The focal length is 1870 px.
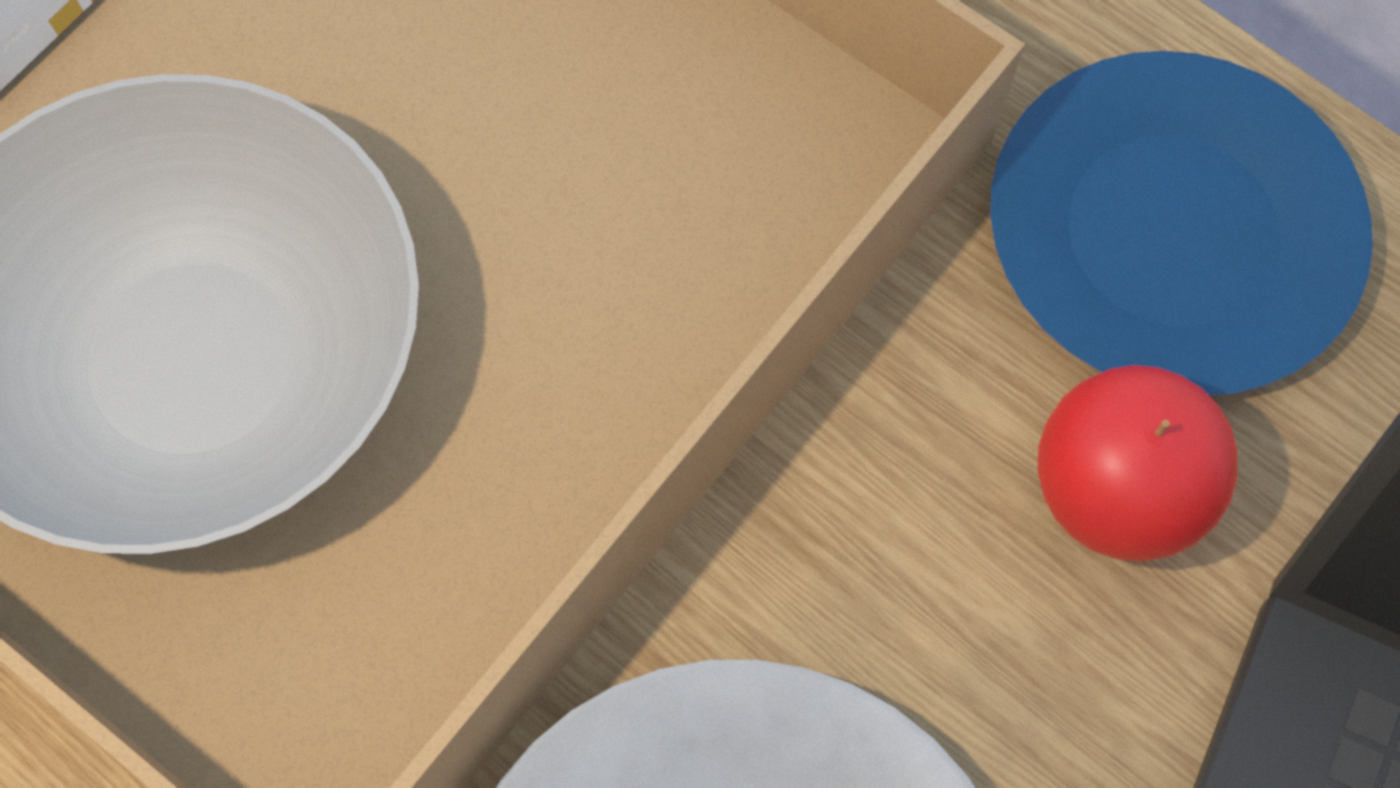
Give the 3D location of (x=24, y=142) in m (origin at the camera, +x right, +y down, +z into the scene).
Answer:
(-0.253, -0.094, 0.701)

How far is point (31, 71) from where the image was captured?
0.770 m

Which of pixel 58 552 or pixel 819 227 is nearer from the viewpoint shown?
pixel 58 552

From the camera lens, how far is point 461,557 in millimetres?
700

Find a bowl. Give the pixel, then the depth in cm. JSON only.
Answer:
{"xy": [189, 310], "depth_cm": 72.9}

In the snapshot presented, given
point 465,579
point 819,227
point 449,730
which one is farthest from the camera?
point 819,227

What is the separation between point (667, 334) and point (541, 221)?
0.070m

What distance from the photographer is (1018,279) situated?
731 mm

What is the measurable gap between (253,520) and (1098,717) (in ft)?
1.022

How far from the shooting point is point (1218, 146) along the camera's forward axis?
2.510 feet

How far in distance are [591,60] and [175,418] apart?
22.3 centimetres

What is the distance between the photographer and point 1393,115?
1127 millimetres

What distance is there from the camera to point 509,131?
0.764 m

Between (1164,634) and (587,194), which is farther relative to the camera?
(587,194)

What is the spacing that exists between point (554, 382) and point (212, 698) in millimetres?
173

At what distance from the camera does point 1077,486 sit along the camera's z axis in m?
0.663

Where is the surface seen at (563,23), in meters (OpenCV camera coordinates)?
(-0.057, -0.155, 0.782)

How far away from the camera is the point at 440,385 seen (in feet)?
2.375
